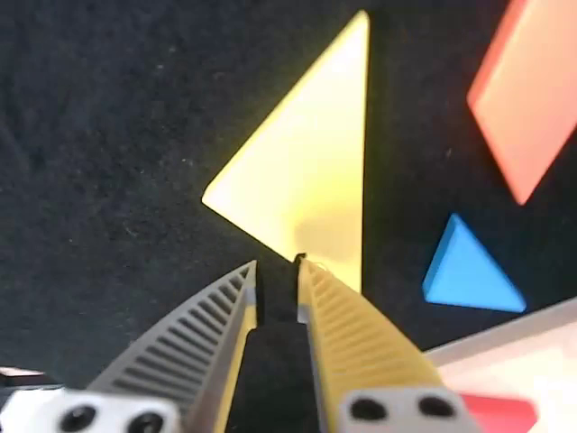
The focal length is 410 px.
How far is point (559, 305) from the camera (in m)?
0.148
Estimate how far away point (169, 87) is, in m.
0.111
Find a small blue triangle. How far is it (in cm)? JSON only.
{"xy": [469, 275], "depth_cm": 14.0}
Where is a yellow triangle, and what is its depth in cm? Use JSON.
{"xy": [306, 180], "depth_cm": 12.5}
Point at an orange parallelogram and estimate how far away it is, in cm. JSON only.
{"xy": [527, 100], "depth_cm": 10.3}
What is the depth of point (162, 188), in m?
0.131
